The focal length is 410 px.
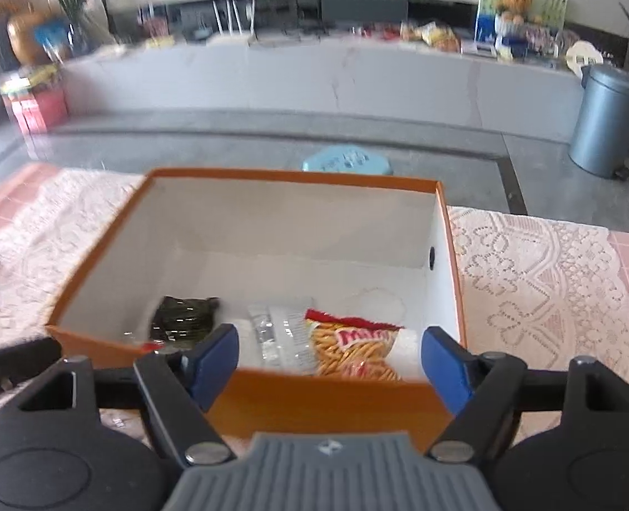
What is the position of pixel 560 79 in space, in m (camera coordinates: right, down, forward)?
(0.930, -0.664, 1.278)

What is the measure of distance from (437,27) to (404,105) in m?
0.383

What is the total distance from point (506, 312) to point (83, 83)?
83.02 inches

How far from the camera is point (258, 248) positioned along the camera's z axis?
1.469ft

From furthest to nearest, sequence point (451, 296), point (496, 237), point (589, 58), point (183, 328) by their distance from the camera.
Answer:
point (589, 58) → point (496, 237) → point (183, 328) → point (451, 296)

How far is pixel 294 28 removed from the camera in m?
1.629

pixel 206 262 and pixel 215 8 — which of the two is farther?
pixel 215 8

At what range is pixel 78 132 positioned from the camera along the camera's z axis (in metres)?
1.725

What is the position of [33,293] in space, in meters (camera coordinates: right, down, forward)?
(-0.347, 0.051, 0.427)

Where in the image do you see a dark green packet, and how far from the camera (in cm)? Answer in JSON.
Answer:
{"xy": [181, 317], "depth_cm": 36.5}

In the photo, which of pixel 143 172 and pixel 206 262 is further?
pixel 143 172

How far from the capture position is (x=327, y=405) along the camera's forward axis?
240 mm

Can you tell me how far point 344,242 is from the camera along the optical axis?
42.1 cm

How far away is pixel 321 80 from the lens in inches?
60.70

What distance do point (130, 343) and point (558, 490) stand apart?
39.3 centimetres

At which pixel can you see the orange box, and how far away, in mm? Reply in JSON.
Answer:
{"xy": [338, 402], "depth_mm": 236}

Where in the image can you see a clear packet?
[282,338]

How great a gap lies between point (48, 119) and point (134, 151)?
2.457 feet

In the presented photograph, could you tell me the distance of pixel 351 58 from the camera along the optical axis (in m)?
1.452

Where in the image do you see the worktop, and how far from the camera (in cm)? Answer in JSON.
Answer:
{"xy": [531, 271], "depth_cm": 42.4}

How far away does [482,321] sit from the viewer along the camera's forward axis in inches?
14.98
